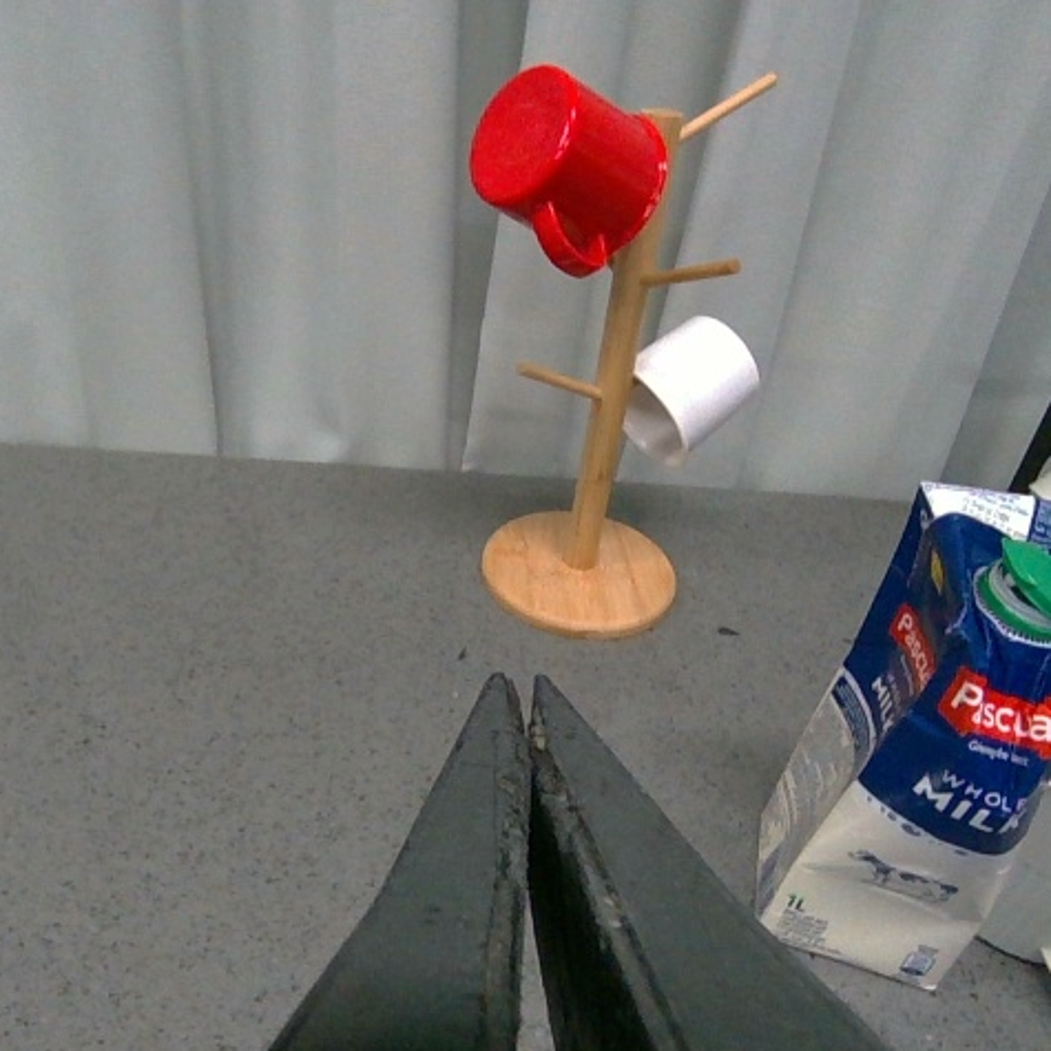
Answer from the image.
(1) Which border of the frame, right or left, lies furthest from the smooth white mug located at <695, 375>?
Solution: left
(2) With a dark bar growing down from the image's top, would the cup stay uncovered longer than the smooth white mug?
Solution: no
(3) Suppose a toy car drives from the smooth white mug straight to the photo's left side. Does it have to cross the middle of the photo?
Solution: yes
(4) If the carton located at <897, 817> were slid straight up to the top edge of the photo, would it still be in the right half?
Solution: yes
(5) Suppose two copies of the carton located at <897, 817> slid sideways at the same speed in opposite directions. Which way, left or right, is the one that exits the photo first going?
Solution: right
